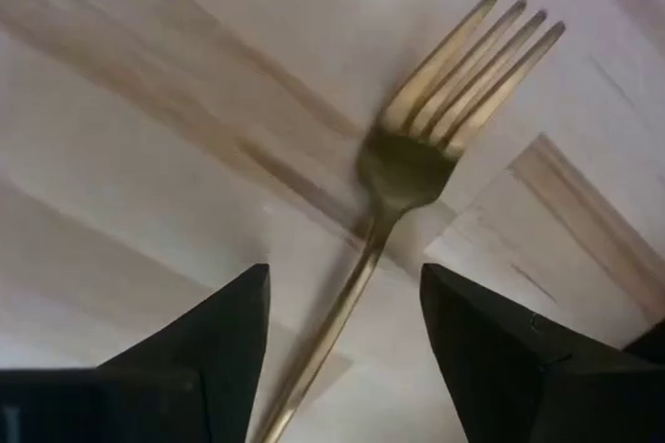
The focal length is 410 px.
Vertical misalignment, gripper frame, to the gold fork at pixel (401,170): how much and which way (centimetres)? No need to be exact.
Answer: 3 up
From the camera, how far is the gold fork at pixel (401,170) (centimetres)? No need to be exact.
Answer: 10
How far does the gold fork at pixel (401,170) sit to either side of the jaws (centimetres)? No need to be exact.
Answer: 1 to the right
